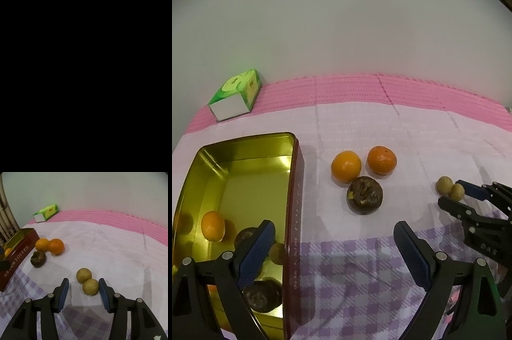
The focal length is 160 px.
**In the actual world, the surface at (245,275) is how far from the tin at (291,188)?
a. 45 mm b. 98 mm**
b. 98 mm

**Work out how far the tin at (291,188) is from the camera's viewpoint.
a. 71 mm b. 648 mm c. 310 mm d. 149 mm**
d. 149 mm

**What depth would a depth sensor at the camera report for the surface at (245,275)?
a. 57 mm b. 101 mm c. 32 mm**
a. 57 mm

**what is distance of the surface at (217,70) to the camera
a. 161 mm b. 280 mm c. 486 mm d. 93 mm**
b. 280 mm

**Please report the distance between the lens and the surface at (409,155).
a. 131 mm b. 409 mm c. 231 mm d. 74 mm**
c. 231 mm

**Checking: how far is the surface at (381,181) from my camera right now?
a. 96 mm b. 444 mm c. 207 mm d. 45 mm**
c. 207 mm

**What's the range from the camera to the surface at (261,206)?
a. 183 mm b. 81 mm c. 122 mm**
a. 183 mm

